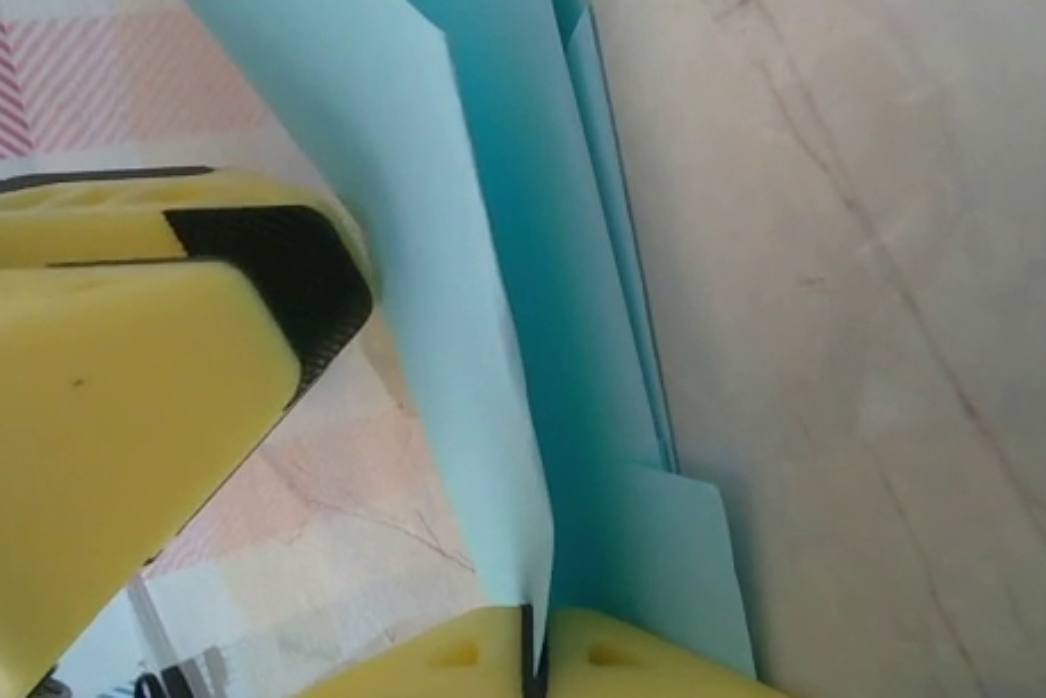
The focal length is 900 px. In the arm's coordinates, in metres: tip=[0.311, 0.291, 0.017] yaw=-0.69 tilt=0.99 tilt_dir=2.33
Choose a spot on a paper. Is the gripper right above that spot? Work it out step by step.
Paper: pixel (468, 108)
Where the gripper would land: (594, 629)
Error right in the picture: about -0.015 m
Error up in the picture: about 0.054 m
Picture right, in the arm's axes = (cos(yaw), sin(yaw)) = (cos(-0.69), sin(-0.69)) = (0.771, -0.637)
Picture up, in the arm's axes = (-sin(yaw), cos(yaw)) = (0.637, 0.771)
Move = error right * picture right + error up * picture up = -0.015 * (0.771, -0.637) + 0.054 * (0.637, 0.771) = (0.023, 0.051) m
New position = tip + move = (0.311, 0.291) + (0.023, 0.051) = (0.334, 0.342) m
Distance to move = sqrt(0.023^2 + 0.051^2) = 0.056 m
Lined up (within 0.02 m)? 0.056 >= 0.02, so no
